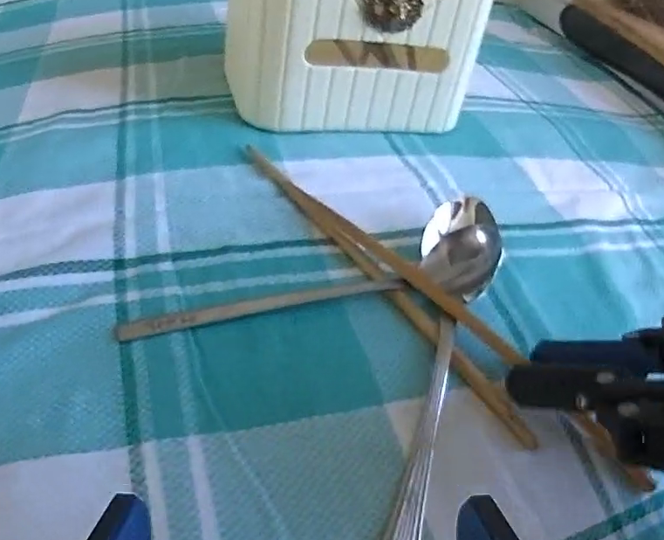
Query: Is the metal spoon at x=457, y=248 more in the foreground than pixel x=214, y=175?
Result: Yep
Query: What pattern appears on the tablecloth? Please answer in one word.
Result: Plaid
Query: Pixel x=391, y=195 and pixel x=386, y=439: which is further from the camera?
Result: pixel x=391, y=195
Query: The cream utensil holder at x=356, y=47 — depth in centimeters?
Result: 31.6
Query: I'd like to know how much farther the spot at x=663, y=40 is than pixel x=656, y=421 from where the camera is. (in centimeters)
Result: 44.8
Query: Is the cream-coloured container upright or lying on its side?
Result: Standing upright
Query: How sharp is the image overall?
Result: Slightly soft and blurry
